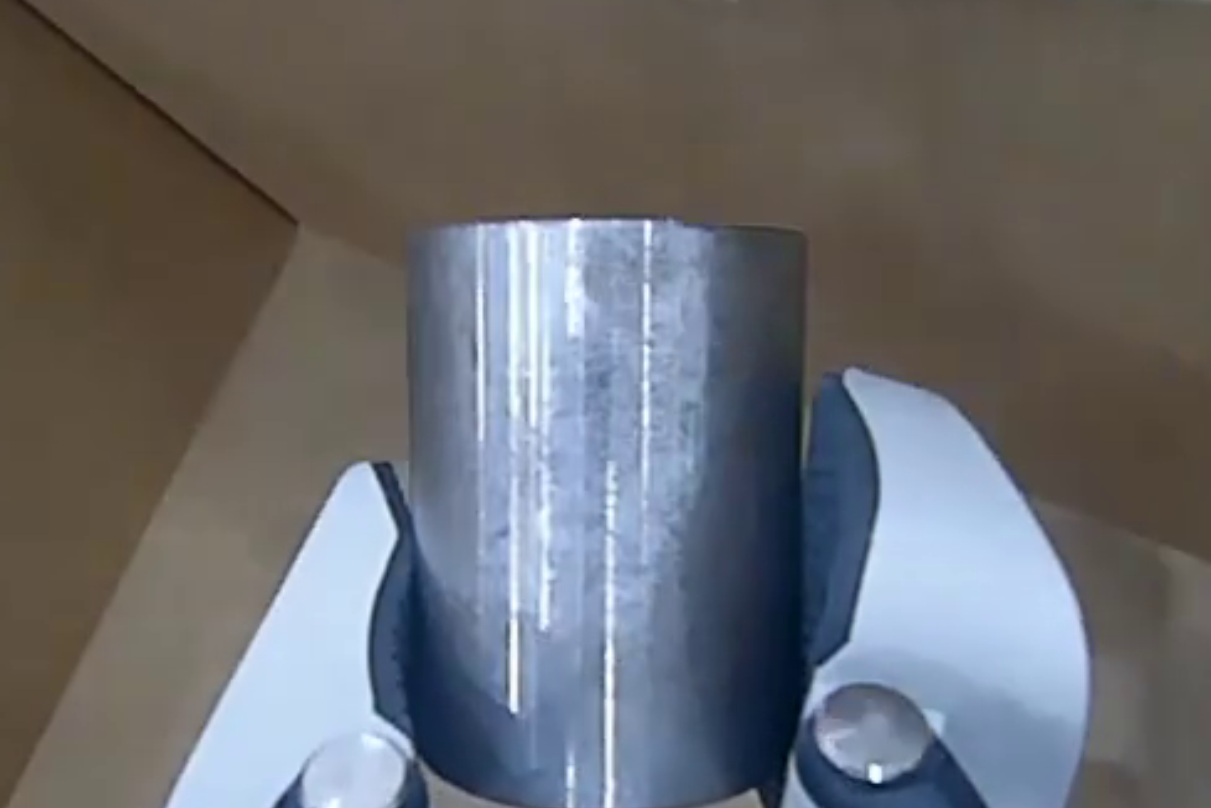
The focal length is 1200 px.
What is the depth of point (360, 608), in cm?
10.7
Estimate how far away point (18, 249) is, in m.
0.23
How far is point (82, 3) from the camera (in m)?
0.20
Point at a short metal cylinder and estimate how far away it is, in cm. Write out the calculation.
Position in the image: (610, 402)
Edges: (408, 513), (804, 520)
Size in the image = sqrt((804 - 408)^2 + (520 - 513)^2) = 396 px
Physical size: about 3.6 cm
Depth = focal length * physical size / size in the image = 1200 * 3.6 / 396 = 10.9 cm
